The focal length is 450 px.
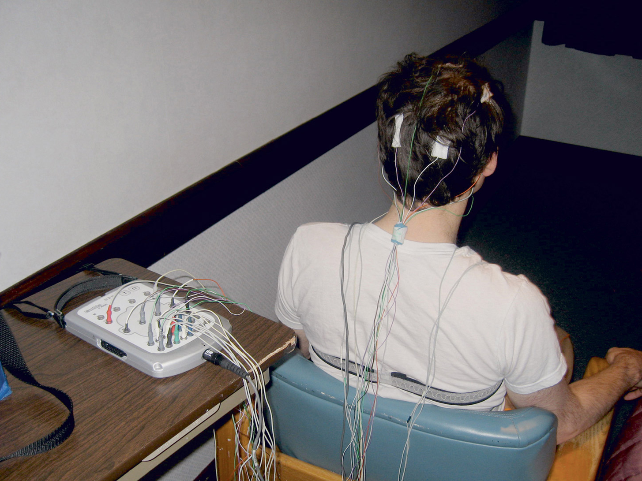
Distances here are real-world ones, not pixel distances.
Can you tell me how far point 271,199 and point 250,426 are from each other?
834mm

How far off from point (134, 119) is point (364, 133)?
125cm

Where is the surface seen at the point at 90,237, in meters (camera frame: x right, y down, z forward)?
(-0.52, -0.01, 1.03)

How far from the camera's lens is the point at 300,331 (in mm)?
1102

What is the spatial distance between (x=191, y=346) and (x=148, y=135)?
609 millimetres

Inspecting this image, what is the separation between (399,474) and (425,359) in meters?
0.20

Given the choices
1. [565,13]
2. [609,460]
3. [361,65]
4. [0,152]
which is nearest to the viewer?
[0,152]

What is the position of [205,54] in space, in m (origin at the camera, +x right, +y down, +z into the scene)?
(-0.30, -0.49, 1.19)

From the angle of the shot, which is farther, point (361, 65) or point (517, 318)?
point (361, 65)

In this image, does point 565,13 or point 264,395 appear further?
point 565,13

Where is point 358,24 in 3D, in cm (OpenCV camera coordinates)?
(15, -85, 176)

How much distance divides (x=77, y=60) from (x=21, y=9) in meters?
0.12

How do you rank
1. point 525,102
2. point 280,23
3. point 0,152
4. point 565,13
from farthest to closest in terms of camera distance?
1. point 525,102
2. point 565,13
3. point 280,23
4. point 0,152

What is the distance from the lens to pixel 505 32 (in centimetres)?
310

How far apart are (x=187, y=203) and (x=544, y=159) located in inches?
137

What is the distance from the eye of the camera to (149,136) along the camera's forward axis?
1096mm

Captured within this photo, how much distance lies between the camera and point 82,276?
0.93 meters

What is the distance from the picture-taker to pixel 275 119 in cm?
150

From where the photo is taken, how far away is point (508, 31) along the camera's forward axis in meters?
3.15

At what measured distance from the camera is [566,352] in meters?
1.17

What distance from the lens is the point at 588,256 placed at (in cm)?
250

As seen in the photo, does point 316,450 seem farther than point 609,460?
No

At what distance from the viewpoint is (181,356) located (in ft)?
2.23
